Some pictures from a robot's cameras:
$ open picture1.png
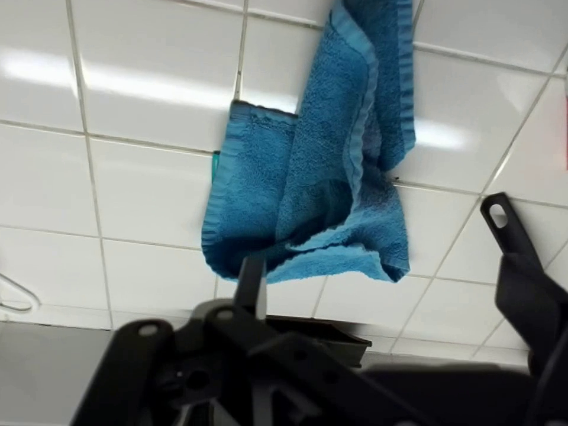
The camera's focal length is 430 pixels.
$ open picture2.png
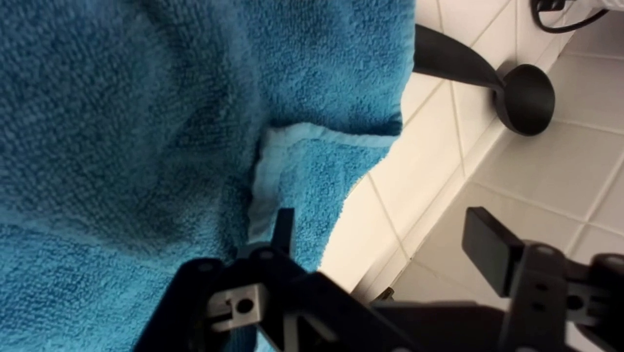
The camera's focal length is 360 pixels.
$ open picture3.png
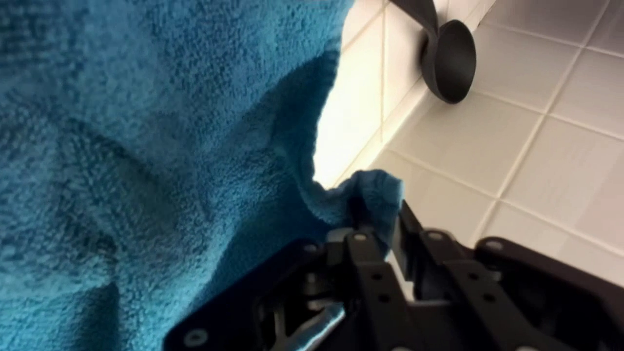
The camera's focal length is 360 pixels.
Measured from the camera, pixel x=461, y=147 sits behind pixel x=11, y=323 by 21.7 centimetres.
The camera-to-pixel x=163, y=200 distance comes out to 13.0 centimetres.
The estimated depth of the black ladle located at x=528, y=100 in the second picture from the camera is 35.9 centimetres.
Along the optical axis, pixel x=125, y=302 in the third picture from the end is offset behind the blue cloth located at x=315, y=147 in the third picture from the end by 14.3 centimetres.
